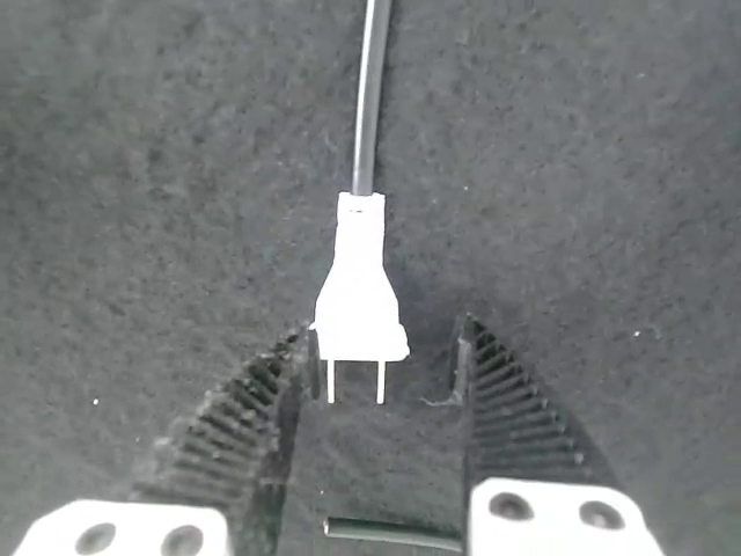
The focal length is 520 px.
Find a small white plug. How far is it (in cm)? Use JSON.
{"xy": [356, 324], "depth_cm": 12.2}
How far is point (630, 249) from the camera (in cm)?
12.7
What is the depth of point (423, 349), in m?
0.139
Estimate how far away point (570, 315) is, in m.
0.134
